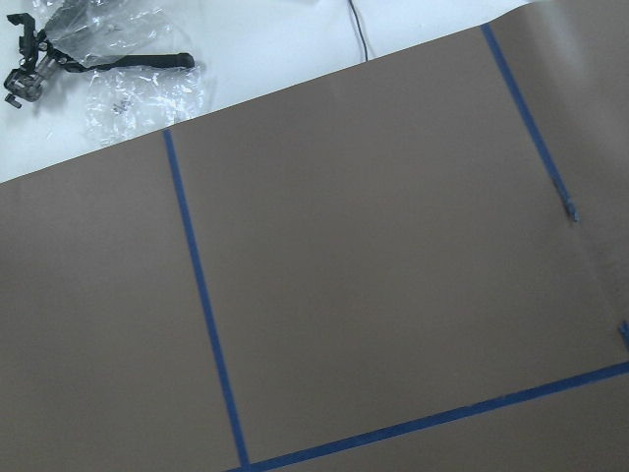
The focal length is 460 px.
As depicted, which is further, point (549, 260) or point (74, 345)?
point (74, 345)

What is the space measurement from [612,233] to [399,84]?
10.58 inches

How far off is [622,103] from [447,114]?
6.97 inches

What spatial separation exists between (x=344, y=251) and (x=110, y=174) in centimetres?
29.9

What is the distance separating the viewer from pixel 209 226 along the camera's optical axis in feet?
1.703

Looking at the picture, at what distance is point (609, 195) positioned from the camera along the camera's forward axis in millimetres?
458

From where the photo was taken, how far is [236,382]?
0.483 m

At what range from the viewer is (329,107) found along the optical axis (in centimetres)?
52.1

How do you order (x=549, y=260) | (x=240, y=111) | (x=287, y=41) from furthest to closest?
(x=287, y=41), (x=240, y=111), (x=549, y=260)

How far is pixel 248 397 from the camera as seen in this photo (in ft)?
1.570

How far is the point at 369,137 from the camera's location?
1.667 feet

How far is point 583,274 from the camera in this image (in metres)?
0.449

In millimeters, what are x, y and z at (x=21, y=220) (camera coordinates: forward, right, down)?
(558, -360, -22)

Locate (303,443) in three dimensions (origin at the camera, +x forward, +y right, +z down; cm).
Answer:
(46.1, -1.2, 20.7)

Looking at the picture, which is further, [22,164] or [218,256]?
[22,164]

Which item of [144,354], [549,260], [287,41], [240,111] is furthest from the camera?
[287,41]

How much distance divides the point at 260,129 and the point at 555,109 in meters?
0.321

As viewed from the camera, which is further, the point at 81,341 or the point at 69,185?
the point at 69,185

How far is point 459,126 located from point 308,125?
16.6 cm

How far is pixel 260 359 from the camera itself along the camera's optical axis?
48.3 centimetres

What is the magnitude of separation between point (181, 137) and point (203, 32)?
0.176 m

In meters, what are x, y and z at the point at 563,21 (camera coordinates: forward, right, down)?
(0.497, 0.272, -0.238)

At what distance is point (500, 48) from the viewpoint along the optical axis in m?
0.502
